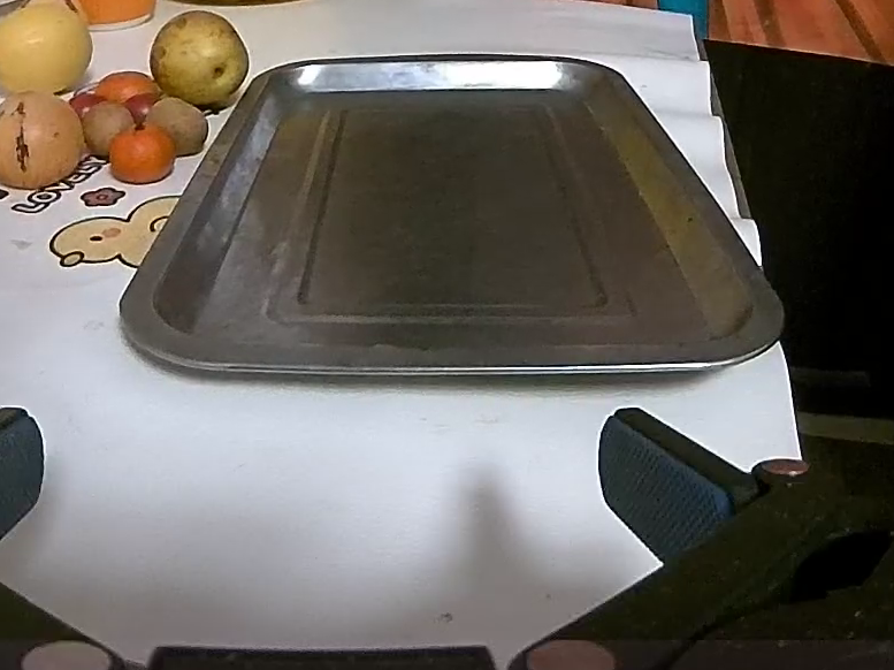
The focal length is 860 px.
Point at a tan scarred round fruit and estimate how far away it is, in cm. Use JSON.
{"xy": [32, 138], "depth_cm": 35.3}
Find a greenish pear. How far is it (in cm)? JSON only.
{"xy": [199, 58], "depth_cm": 43.5}
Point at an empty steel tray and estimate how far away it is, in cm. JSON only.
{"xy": [450, 222], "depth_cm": 33.3}
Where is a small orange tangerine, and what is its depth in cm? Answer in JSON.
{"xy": [142, 153], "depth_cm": 36.8}
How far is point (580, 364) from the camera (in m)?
0.228
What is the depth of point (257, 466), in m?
0.209
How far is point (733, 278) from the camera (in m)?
0.257
